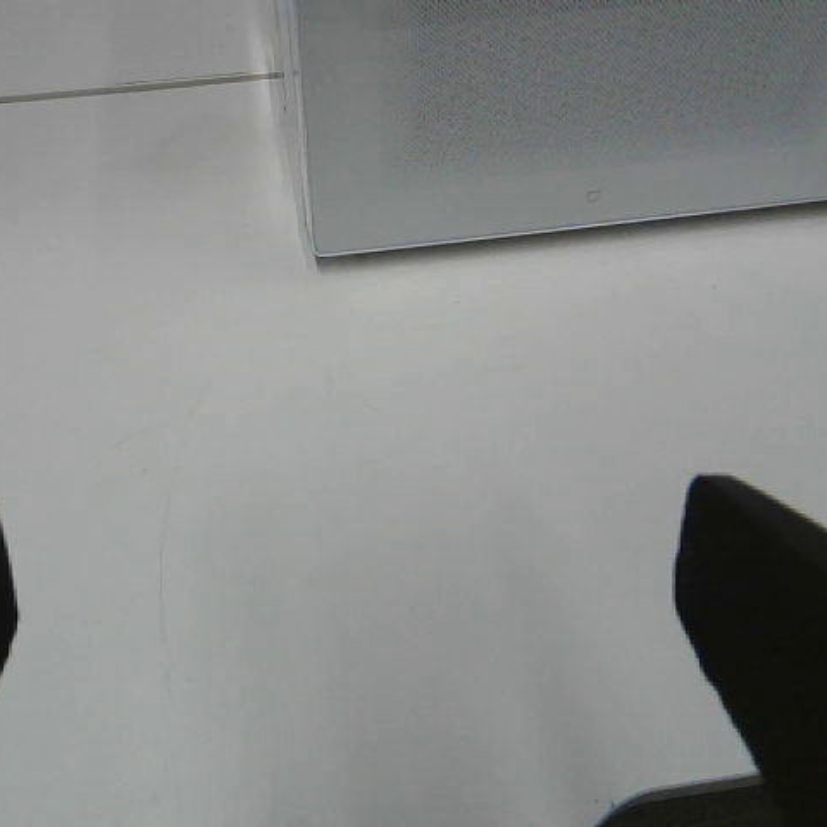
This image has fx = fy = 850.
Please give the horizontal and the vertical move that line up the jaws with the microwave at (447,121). The horizontal and vertical correction to target the microwave is 0.061 m to the right and 0.036 m up.
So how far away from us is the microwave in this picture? Measured from the camera, the microwave is 0.472 m away.
